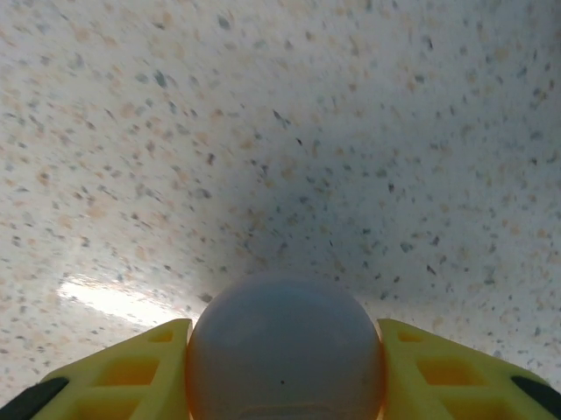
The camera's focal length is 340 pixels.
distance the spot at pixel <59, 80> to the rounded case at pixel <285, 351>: 11 centimetres
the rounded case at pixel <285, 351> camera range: 7 centimetres
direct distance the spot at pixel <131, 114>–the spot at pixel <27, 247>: 6 centimetres
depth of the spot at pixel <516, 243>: 12 centimetres
